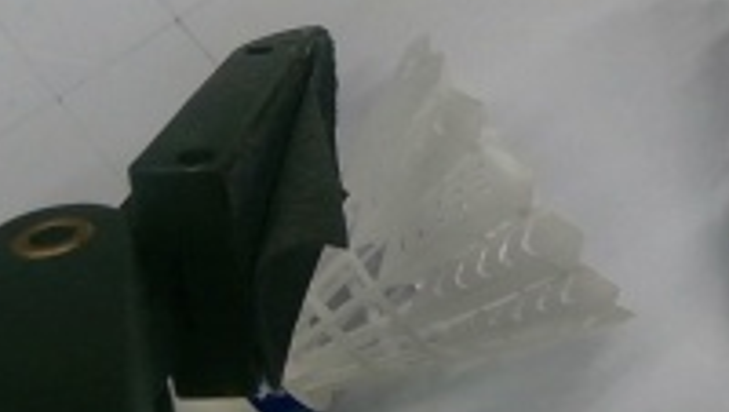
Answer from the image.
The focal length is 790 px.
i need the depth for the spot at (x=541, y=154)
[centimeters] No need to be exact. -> 18cm
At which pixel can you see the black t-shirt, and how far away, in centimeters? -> black t-shirt not found
